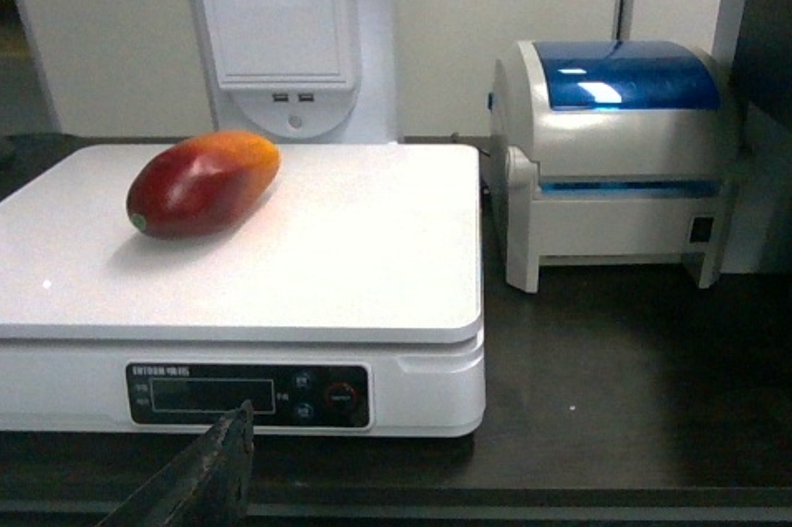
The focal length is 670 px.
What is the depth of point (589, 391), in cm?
43.0
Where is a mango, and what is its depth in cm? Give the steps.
Location: (202, 186)
Edge pixels: (127, 206), (279, 164)
Size in the image = √((279 − 127)² + (206 − 164)²) = 158 px
True size ≈ 10.3 cm
Depth = focal length × true size / size in the image = 670 × 10.3 / 158 = 43.7 cm
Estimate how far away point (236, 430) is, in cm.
9.2
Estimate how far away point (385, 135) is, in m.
0.67
